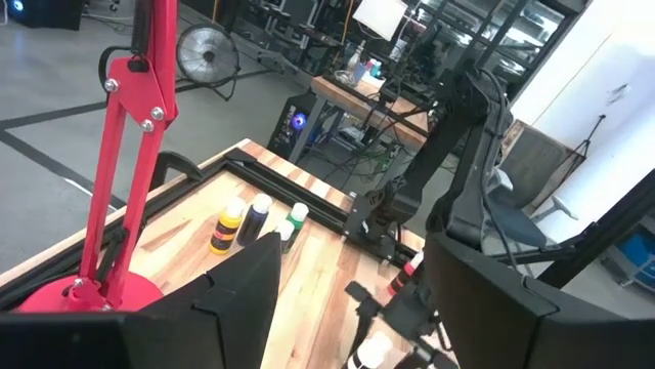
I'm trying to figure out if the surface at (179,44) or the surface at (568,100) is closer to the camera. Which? the surface at (179,44)
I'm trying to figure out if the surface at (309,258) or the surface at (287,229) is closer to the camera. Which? the surface at (287,229)
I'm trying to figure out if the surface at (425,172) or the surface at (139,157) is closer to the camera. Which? the surface at (139,157)
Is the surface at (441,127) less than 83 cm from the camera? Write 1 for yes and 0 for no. 1
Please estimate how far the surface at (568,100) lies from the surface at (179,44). 409.5 cm
